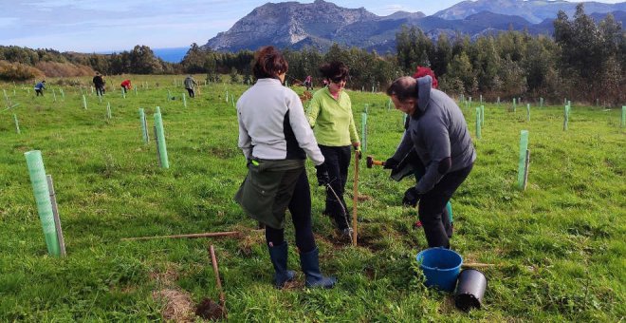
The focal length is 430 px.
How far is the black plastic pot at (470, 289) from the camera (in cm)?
359.2
